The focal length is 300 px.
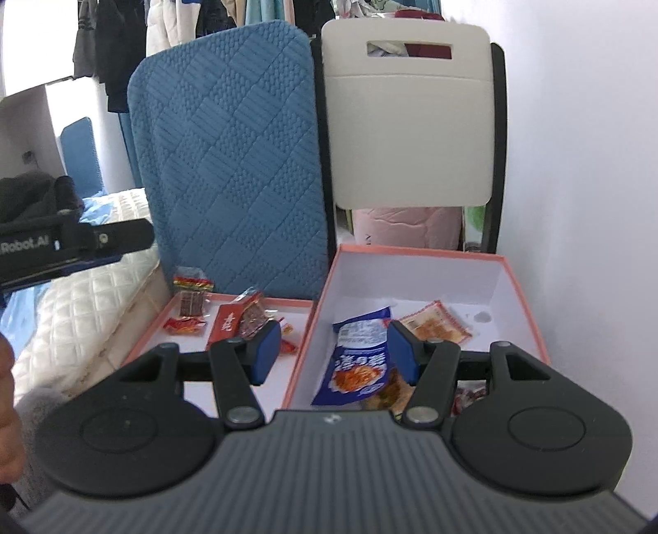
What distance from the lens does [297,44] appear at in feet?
1.205

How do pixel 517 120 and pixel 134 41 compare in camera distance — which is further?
pixel 134 41

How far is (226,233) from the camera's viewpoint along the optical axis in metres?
0.538

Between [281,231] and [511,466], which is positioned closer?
[511,466]

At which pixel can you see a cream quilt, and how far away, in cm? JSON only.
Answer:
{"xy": [91, 296], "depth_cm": 42.3}

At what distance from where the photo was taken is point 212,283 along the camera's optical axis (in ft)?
1.962

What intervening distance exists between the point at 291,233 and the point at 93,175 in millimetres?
1695

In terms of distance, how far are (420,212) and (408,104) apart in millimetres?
689

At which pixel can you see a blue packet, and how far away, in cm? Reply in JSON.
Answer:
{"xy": [358, 362], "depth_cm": 39.7}

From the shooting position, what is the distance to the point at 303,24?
96.6 centimetres

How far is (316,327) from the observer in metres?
0.380

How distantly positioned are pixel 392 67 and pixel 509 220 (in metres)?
0.597

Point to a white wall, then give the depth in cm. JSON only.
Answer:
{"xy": [576, 164], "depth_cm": 43.6}

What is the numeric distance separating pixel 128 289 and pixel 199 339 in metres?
0.172

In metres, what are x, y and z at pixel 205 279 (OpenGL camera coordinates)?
(-0.266, -0.073, -0.595)

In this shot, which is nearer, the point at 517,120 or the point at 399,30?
the point at 399,30

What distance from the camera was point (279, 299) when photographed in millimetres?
564

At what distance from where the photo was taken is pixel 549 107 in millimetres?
492

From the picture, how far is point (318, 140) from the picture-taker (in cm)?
46.1

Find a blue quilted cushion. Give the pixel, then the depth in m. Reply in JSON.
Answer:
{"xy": [230, 164], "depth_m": 0.477}

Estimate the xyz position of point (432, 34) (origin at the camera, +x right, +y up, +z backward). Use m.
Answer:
(0.162, 0.340, -0.378)

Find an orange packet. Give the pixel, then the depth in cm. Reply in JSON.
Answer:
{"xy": [436, 323], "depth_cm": 46.5}

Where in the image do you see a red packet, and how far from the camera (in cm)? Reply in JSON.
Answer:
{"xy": [226, 323], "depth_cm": 51.6}
